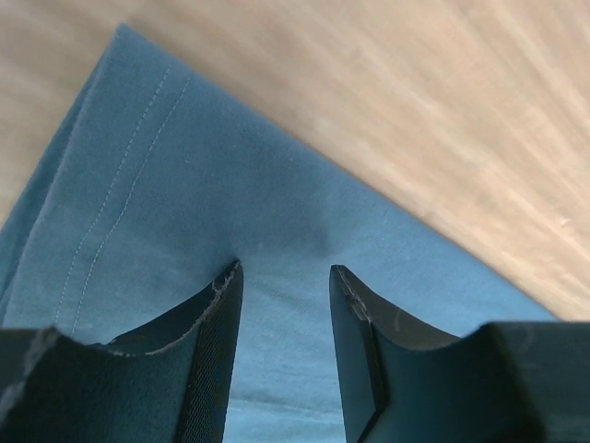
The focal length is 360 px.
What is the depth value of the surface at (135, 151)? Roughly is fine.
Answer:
12cm
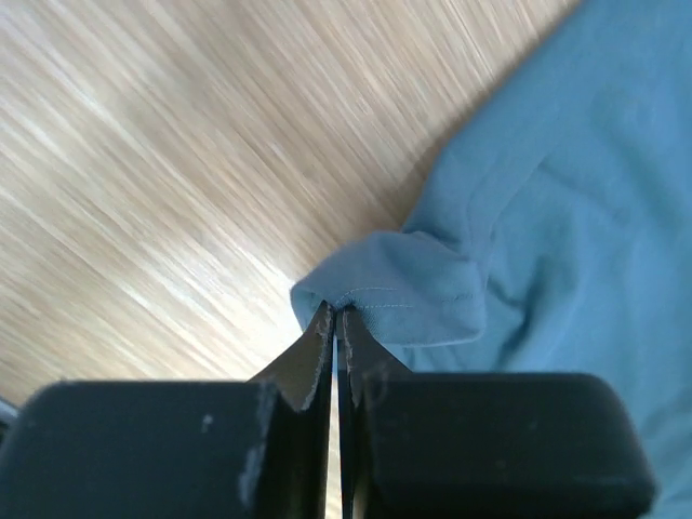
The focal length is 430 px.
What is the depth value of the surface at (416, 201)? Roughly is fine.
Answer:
25cm
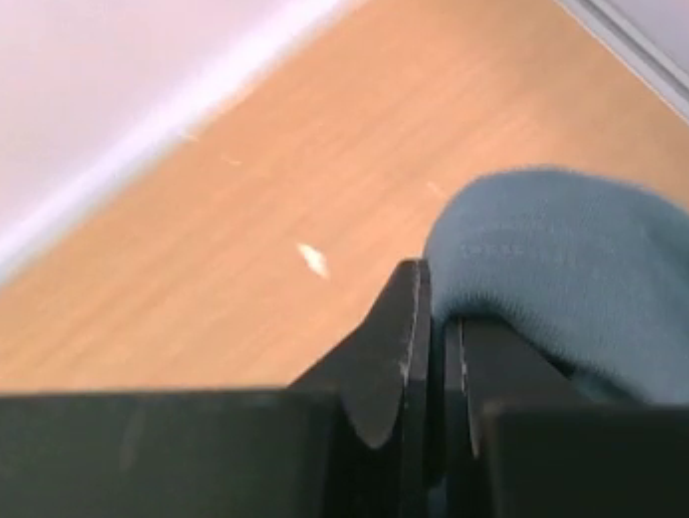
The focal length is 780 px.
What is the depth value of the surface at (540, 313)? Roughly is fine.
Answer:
10cm
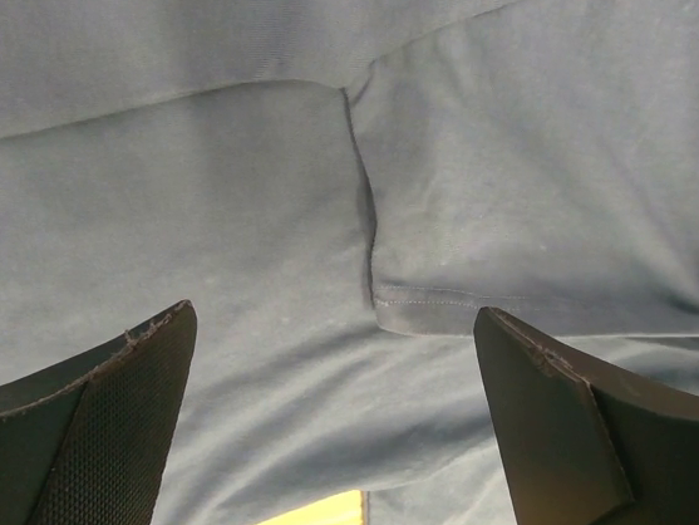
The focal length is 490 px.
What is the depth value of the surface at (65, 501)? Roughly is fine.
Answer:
8cm
